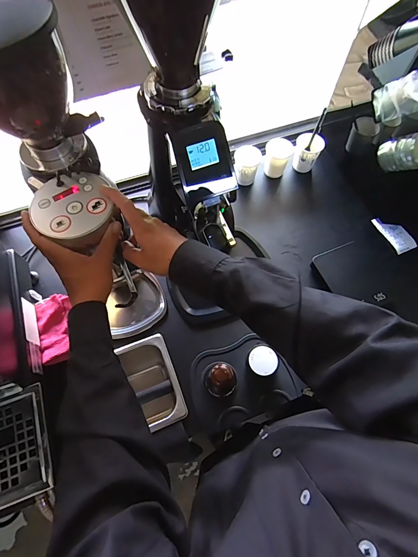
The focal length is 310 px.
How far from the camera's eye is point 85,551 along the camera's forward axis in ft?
0.895

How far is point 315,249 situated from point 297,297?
0.393m

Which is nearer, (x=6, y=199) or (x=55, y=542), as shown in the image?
(x=55, y=542)

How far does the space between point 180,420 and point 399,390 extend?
407 millimetres

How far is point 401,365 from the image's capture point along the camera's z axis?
29.2 centimetres

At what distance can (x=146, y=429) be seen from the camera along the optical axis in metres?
0.373

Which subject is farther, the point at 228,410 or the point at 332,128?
the point at 332,128

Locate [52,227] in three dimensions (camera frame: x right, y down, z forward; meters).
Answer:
(-0.219, -0.071, 0.430)

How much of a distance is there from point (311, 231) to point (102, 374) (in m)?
0.595

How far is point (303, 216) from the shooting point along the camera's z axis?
80.0 cm

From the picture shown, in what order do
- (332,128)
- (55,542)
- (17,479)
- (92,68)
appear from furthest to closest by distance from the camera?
(332,128)
(92,68)
(17,479)
(55,542)

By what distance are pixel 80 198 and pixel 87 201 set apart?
12 millimetres

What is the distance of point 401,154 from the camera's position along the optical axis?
24.88 inches

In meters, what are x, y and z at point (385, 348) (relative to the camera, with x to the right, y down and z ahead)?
(0.175, 0.069, 0.303)

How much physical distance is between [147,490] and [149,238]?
30.2cm

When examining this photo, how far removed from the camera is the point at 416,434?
0.280m

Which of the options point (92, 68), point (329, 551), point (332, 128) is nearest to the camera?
point (329, 551)

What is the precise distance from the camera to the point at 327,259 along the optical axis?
69.0 cm

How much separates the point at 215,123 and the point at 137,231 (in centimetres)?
20.5

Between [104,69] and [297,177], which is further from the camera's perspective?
[297,177]

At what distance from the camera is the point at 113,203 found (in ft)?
1.463

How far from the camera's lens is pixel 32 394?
523mm

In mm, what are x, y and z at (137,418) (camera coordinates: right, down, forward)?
(-87, 170, 375)
